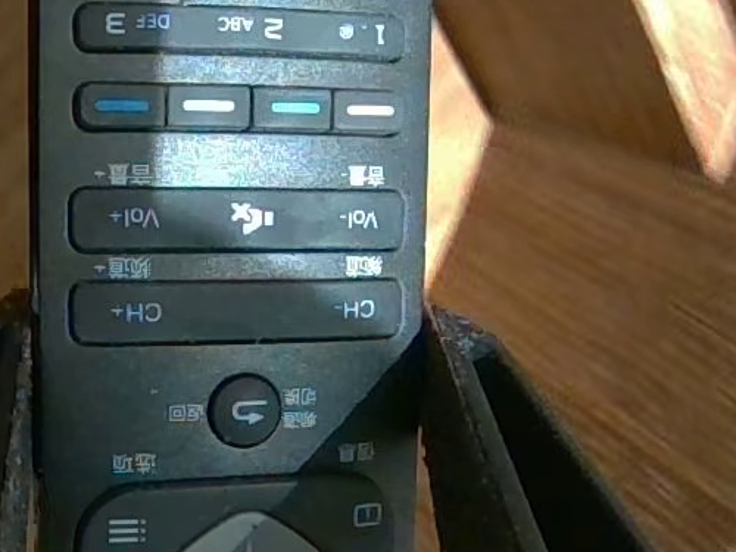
depth from camera for the surface at (65, 72)
A rough figure will do. Use a full sentence. -> The depth of the surface at (65, 72) is 80mm.
depth from camera for the surface at (448, 108)
A rough figure will do. Use a full sentence. -> The depth of the surface at (448, 108) is 233mm.
depth from camera for the surface at (55, 383)
A rough figure will do. Use a full sentence. -> The depth of the surface at (55, 383) is 80mm.
depth from camera for the surface at (217, 470)
A rough figure will do. Use a full sentence. -> The depth of the surface at (217, 470) is 85mm.
